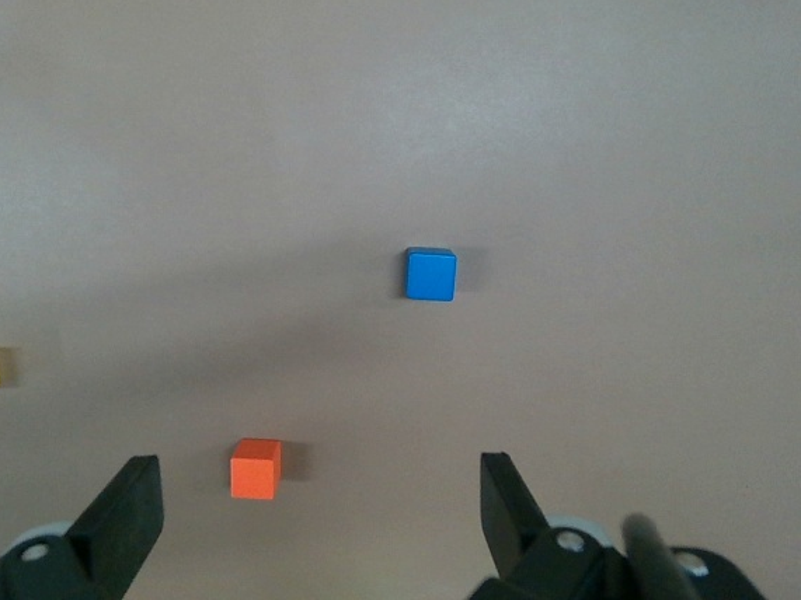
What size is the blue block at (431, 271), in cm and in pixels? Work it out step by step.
True span ~ 5.3 cm
Edge pixels: (430, 299), (432, 248)
Span in pixels = sqrt((432 - 430)**2 + (299 - 248)**2) = 51 px
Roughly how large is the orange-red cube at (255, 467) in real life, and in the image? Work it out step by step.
True span ~ 6.6 cm
Edge pixels: (255, 439), (255, 498)
Span in pixels = 498 - 439 = 59 px
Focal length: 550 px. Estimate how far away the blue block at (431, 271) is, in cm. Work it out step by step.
Depth = focal length * true span / span in pixels = 550 * 5.3 / 51 = 57.2 cm
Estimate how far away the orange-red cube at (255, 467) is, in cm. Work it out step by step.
Depth = focal length * true span / span in pixels = 550 * 6.6 / 59 = 61.5 cm
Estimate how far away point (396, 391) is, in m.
0.641
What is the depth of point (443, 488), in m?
0.660
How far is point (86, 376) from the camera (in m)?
0.661
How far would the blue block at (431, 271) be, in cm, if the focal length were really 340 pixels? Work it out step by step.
Depth = focal length * true span / span in pixels = 340 * 5.3 / 51 = 35.3 cm
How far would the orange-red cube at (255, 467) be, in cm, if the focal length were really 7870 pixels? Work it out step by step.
Depth = focal length * true span / span in pixels = 7870 * 6.6 / 59 = 880.4 cm
